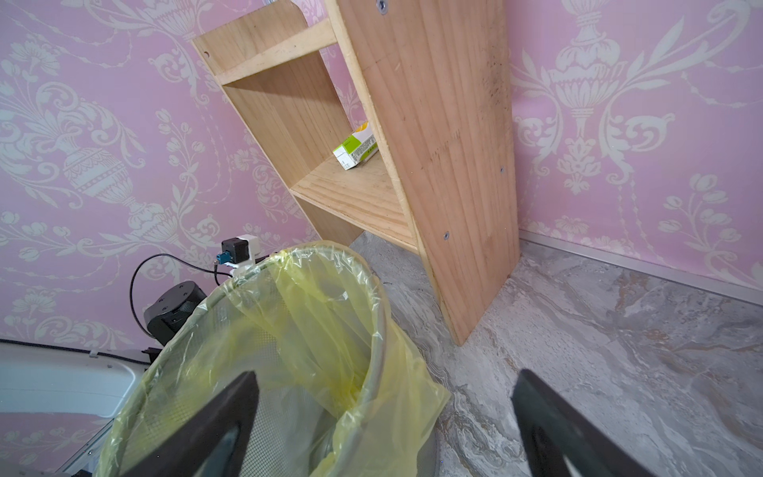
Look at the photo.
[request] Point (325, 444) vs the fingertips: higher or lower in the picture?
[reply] In the picture, point (325, 444) appears lower than the fingertips.
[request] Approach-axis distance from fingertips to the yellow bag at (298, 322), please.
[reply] The along-axis distance from the fingertips to the yellow bag at (298, 322) works out to 19 centimetres.
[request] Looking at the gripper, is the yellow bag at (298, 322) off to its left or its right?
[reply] Compared with the jaws, the yellow bag at (298, 322) is off to the left.
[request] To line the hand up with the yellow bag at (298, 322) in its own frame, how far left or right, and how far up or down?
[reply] In the gripper's frame, pointing the fingers straight at the yellow bag at (298, 322) calls for a shift of 11 centimetres to the left and 15 centimetres down.
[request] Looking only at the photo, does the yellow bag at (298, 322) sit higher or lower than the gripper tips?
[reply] The yellow bag at (298, 322) is higher in the photo.
